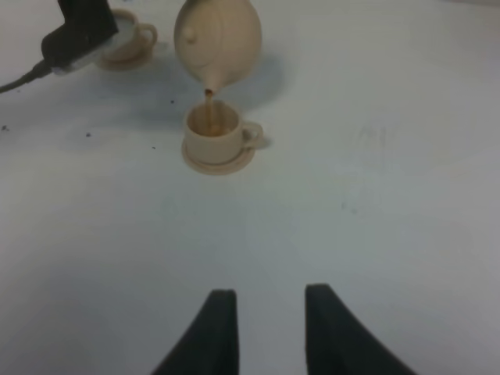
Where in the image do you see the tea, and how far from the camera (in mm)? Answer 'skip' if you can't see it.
column 208, row 94, 439 millimetres
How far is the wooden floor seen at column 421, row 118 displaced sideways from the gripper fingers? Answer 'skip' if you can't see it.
skip
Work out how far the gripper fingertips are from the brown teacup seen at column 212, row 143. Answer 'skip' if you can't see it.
About 322 millimetres straight-line.
